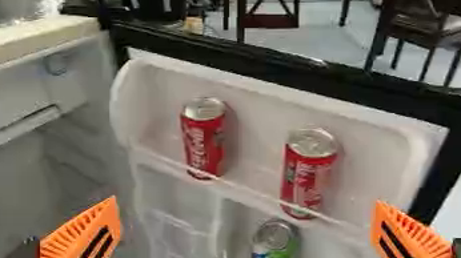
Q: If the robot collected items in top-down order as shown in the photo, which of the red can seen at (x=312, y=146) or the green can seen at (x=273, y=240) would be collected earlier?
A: the red can
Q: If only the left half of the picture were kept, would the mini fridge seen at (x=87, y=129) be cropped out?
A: no
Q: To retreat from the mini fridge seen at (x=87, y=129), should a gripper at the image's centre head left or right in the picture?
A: right
